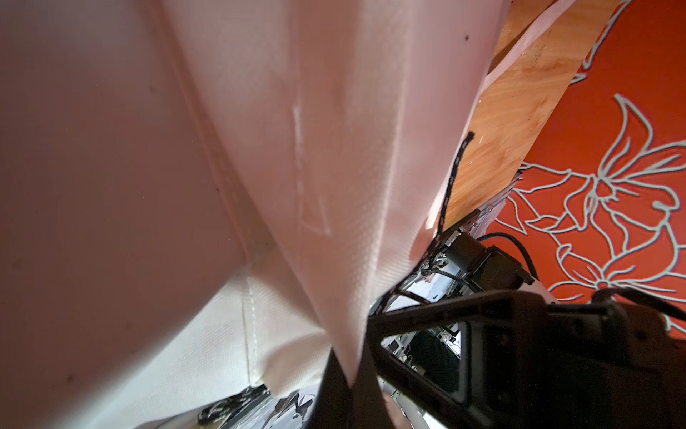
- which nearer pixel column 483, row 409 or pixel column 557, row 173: pixel column 483, row 409
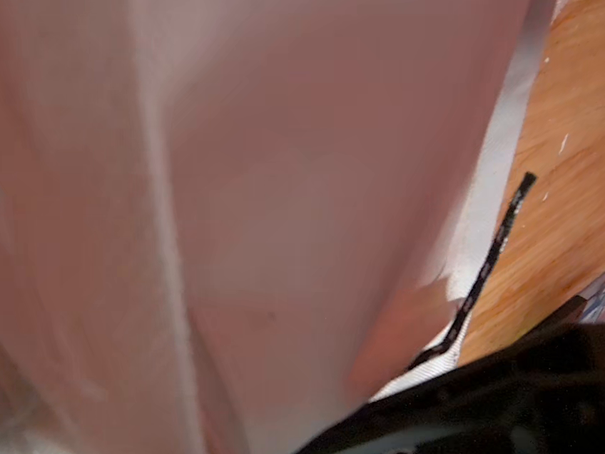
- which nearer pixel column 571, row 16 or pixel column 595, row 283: pixel column 571, row 16
